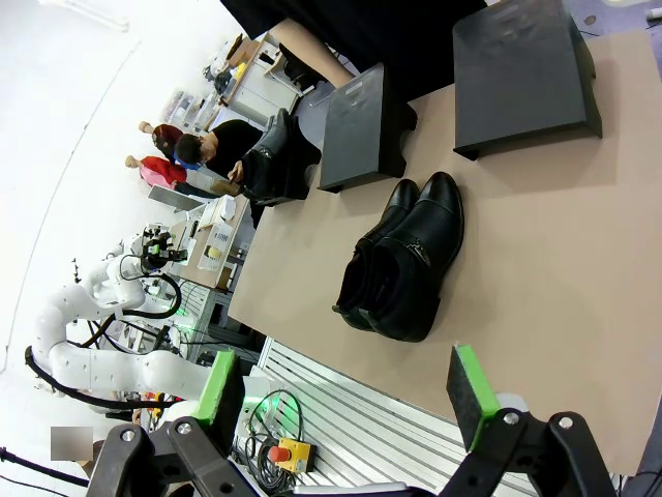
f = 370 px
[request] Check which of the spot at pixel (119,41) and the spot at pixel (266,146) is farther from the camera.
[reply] spot at pixel (119,41)
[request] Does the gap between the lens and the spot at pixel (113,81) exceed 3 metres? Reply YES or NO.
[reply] YES.
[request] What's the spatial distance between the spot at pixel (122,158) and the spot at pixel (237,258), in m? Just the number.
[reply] 3.45
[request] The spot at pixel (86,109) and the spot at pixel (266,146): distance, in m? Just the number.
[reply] 4.64
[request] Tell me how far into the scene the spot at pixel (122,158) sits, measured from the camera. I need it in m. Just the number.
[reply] 4.42
